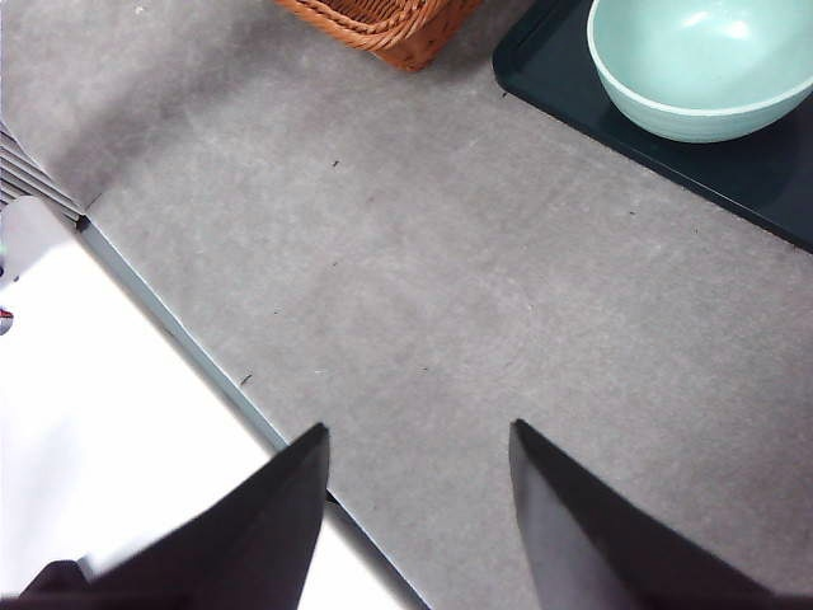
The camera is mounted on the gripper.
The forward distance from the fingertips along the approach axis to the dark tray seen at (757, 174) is 8.0 inches.
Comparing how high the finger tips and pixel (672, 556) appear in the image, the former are higher.
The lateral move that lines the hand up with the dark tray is 7.1 inches to the right.
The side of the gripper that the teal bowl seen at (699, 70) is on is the right.
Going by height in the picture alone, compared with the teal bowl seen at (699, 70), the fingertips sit lower.
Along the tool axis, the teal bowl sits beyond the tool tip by 10.1 inches.
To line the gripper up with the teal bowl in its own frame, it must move 3.0 inches up.
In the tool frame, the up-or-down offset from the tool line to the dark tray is 1.0 inches up.
